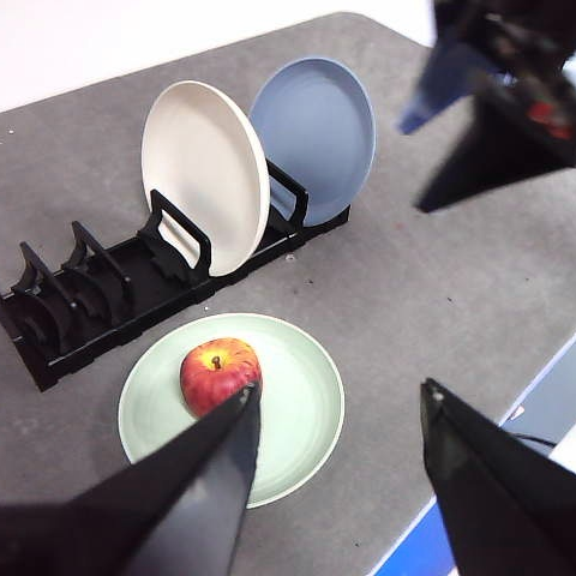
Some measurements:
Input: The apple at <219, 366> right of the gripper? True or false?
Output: false
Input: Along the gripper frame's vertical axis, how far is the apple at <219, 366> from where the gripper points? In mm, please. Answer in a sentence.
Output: Shift 153 millimetres down.
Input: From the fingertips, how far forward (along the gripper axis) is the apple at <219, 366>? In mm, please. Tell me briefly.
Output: Roughly 297 millimetres ahead of the tips.
